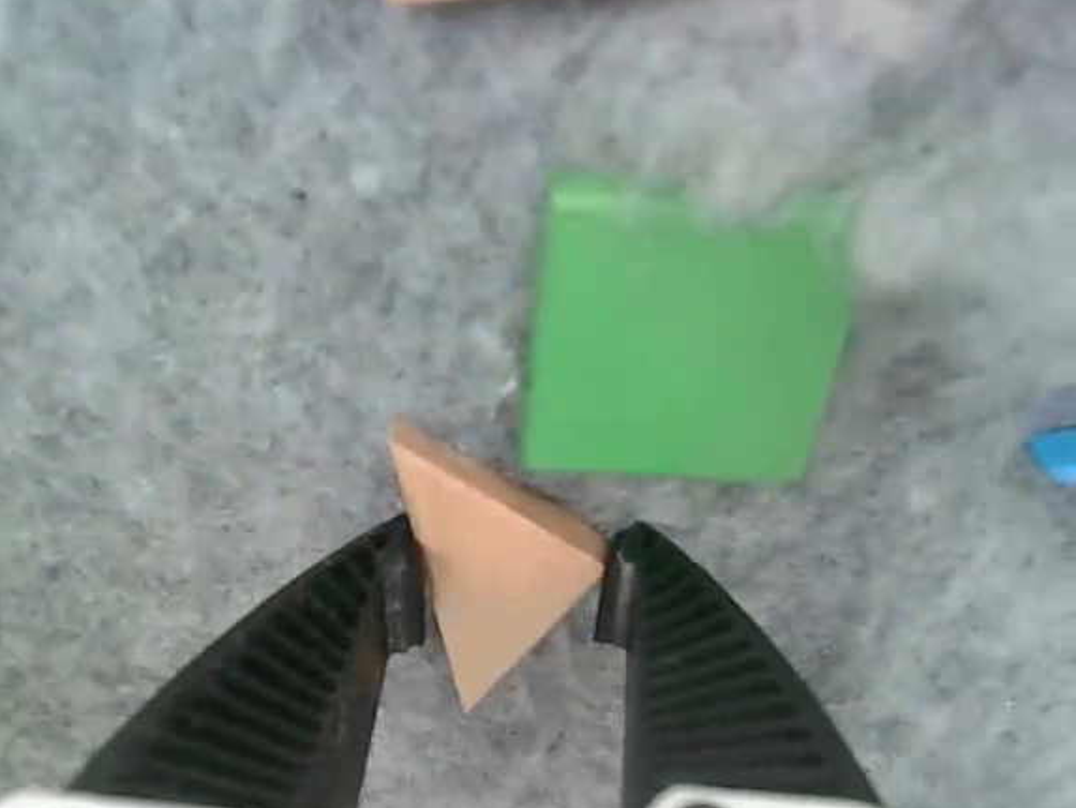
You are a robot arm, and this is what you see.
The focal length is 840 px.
If you scanned the image starting at its left edge, which would you reach last, the green square or the tan triangle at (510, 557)? the green square
If the robot pushed the green square sideways toward the tan triangle, would it push to the left or right, as seen by the camera? left
